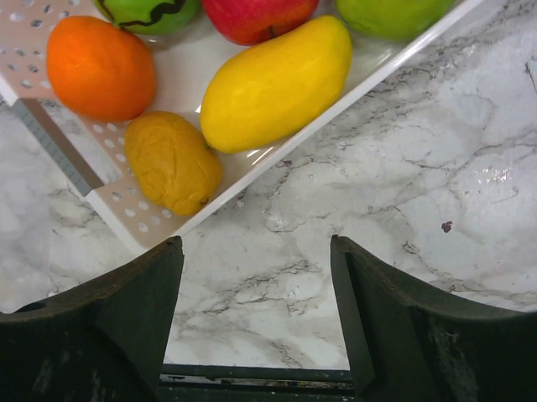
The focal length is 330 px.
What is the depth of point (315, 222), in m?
0.284
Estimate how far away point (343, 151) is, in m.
0.263
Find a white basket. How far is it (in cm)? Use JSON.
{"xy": [189, 58], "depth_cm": 27.2}
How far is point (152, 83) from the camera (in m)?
0.251
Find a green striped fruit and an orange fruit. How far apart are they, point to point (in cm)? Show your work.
Green striped fruit: at (144, 17), depth ≈ 21.1 cm
Orange fruit: at (99, 64), depth ≈ 21.4 cm
Offset across the image ≈ 4.3 cm
Depth offset = 21.4 - 21.1 = 0.3 cm
Distance = √(offset across the image² + depth offset²) = √(4.3² + 0.3²) = 4.3 cm
